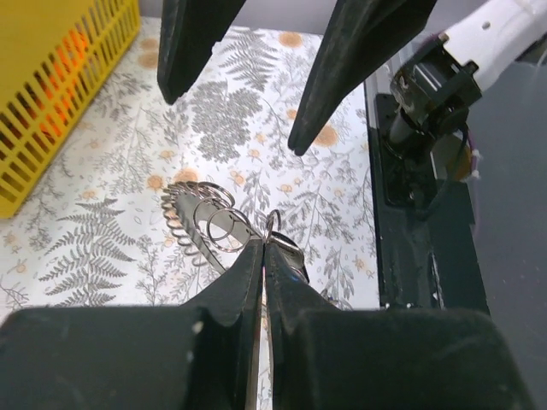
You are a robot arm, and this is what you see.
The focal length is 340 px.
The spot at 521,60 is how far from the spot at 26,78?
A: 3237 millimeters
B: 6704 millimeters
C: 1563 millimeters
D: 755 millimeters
D
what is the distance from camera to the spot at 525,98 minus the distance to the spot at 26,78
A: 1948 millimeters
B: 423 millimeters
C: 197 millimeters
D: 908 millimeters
C
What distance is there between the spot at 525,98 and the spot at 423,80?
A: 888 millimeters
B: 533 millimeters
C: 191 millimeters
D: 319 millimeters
D
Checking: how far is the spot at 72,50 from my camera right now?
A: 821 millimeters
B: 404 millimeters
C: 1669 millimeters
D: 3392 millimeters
B
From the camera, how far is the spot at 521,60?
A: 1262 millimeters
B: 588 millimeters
B
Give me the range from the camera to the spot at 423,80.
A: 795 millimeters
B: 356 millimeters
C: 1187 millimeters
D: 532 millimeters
B
